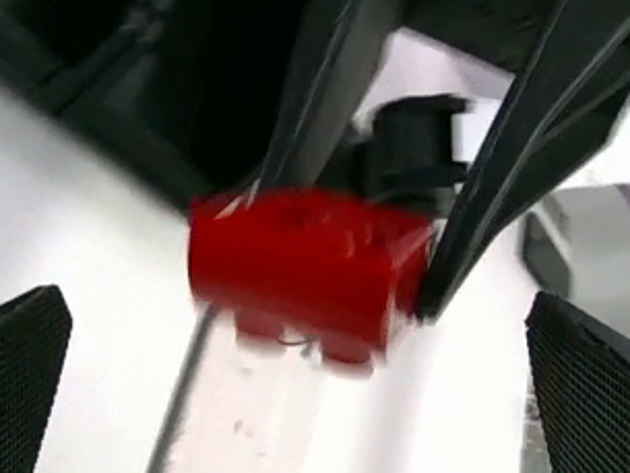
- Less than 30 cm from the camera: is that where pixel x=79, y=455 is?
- No
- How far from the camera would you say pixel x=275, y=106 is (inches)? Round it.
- ~20 in
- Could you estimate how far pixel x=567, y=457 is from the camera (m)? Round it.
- ~0.13 m
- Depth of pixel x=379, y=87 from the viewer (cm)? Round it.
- ~74 cm
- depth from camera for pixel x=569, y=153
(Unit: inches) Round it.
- ~7 in
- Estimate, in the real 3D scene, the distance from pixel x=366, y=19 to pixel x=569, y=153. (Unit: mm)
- ~56 mm
